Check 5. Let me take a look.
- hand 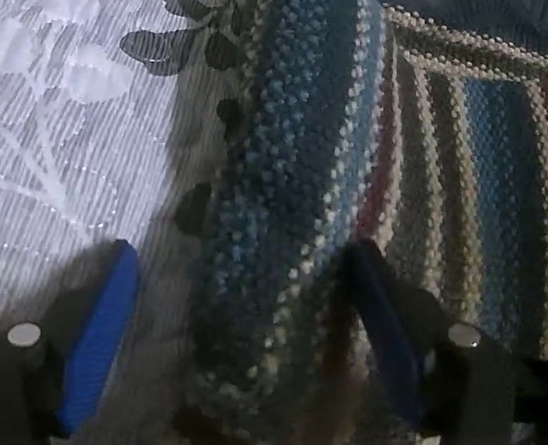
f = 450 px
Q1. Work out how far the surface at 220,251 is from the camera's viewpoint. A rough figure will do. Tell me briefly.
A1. Its depth is about 11 cm.

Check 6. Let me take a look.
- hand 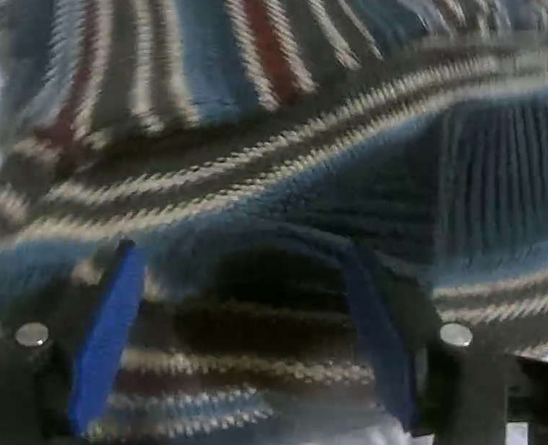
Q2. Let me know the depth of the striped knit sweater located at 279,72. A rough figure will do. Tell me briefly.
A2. Roughly 21 cm from the viewpoint.

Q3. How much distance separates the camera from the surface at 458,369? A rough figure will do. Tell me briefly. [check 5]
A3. Around 7 cm.

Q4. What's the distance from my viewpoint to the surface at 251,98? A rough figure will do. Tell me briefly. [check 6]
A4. 20 cm, roughly.

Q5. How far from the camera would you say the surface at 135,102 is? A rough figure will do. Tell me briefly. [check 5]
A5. 13 cm from the camera.

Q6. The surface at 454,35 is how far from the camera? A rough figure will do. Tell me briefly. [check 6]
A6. Close to 21 cm.

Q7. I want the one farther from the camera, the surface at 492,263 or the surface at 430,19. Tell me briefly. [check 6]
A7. The more distant is the surface at 430,19.

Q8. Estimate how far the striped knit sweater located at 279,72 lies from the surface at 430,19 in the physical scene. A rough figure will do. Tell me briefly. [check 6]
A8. Best guess: 9 cm.

